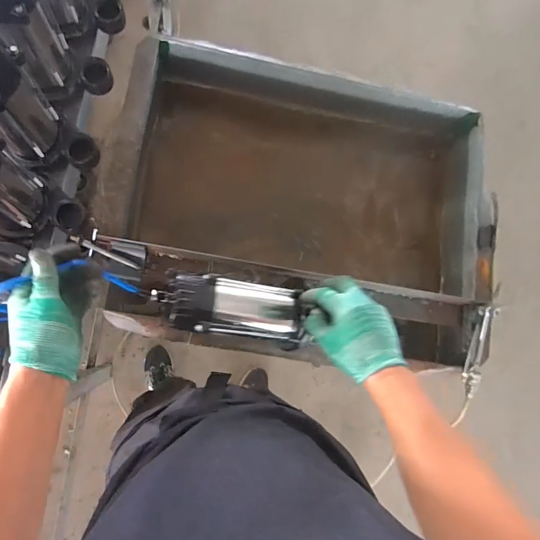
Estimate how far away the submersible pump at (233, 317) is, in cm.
55.1
